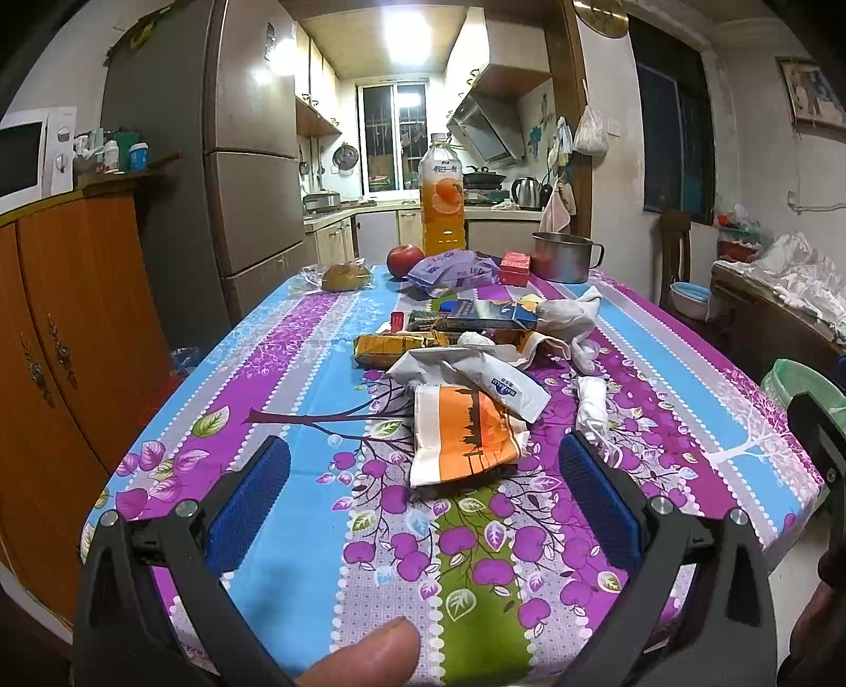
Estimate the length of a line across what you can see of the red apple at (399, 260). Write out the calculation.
Real size ≈ 7.2 cm
Endpoints: (389, 271), (414, 246)
Size in pixels = sqrt((414 - 389)^2 + (271 - 246)^2) = 35 px
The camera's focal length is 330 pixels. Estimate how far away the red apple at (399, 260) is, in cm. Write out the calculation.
Depth = focal length * real size / size in pixels = 330 * 7.2 / 35 = 67.9 cm
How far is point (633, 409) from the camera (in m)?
0.269
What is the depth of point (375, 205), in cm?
300.3
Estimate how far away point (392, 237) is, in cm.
295.9
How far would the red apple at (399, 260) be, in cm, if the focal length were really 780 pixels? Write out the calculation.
Depth = focal length * real size / size in pixels = 780 * 7.2 / 35 = 160.5 cm
